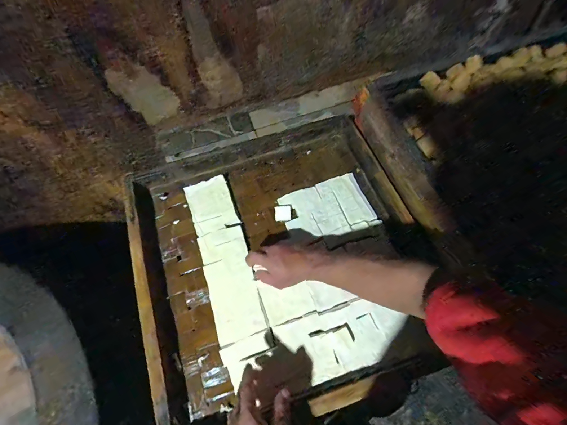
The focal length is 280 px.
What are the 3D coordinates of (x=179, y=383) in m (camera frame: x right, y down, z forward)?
(-0.201, 0.332, 0.548)

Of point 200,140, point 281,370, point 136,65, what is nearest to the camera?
point 281,370

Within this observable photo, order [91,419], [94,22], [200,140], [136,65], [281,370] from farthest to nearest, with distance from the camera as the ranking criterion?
[200,140]
[136,65]
[94,22]
[91,419]
[281,370]

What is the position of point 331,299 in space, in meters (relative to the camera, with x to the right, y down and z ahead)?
(0.100, 0.184, 0.593)

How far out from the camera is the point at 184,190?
2.350 ft

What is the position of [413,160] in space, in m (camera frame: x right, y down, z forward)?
(0.259, -0.103, 0.564)

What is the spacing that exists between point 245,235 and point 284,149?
0.260 m

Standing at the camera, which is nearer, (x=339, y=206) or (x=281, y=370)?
(x=281, y=370)

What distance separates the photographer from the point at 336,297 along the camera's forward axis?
0.593 m

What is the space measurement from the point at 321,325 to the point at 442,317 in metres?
0.290

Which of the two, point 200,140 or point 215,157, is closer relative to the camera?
point 215,157

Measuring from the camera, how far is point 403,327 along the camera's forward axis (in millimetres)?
543

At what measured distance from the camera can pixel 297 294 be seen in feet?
1.951

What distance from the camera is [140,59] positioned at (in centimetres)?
81.5

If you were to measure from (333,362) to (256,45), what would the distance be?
0.902 meters

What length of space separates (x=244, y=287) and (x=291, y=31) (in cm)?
75.3

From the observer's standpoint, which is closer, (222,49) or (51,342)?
(51,342)

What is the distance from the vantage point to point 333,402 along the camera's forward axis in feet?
1.646

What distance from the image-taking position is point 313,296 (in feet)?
1.951

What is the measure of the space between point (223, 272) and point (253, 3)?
76.2 cm

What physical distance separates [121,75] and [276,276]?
733mm

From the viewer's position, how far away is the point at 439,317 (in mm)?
329

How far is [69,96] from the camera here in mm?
777
